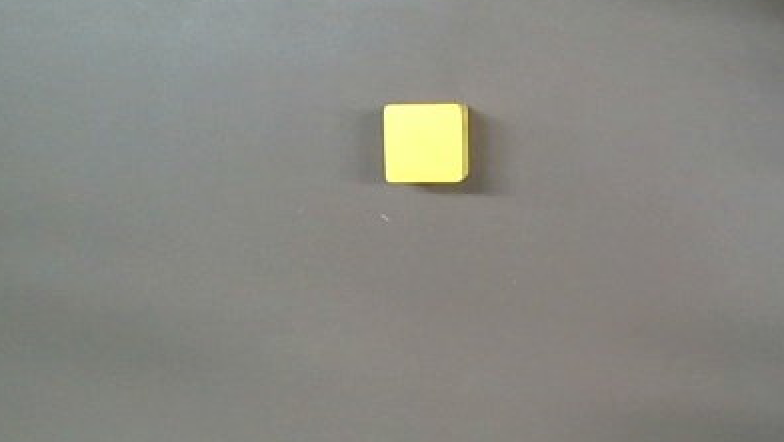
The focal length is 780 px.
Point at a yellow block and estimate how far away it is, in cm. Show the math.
Pixel: (427, 135)
Endpoints: (385, 144), (467, 144)
Apparent size = 467 - 385 = 82 px
Real size ≈ 5.2 cm
Distance from the camera = focal length * real size / apparent size = 780 * 5.2 / 82 = 49.5 cm
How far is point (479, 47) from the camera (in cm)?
52.8
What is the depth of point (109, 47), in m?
0.542
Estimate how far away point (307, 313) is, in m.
0.560
